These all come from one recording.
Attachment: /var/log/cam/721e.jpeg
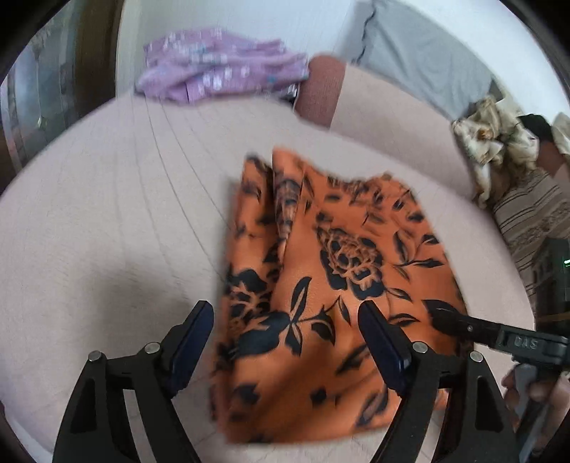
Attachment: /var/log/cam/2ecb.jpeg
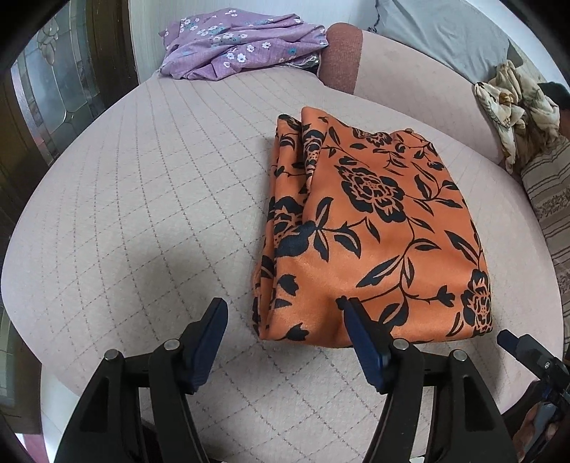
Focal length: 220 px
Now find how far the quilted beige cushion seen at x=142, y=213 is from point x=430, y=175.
roughly 33.3 cm
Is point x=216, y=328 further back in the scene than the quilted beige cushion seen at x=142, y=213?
no
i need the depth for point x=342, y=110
roughly 37.9 cm
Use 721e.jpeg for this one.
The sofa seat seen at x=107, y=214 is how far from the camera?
roughly 17.3 cm
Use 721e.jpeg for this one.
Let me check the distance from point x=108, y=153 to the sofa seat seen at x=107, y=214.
roughly 15.3 cm
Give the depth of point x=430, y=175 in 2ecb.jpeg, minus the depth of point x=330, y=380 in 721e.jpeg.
11.2 cm
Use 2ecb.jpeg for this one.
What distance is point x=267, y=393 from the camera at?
roughly 12.9 cm
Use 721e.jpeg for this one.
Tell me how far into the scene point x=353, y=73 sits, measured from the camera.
roughly 44.6 cm
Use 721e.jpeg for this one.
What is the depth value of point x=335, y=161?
roughly 37.9 cm
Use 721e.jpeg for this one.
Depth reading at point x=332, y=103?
roughly 47.4 cm
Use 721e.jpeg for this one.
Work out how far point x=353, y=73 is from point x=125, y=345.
roughly 71.0 cm
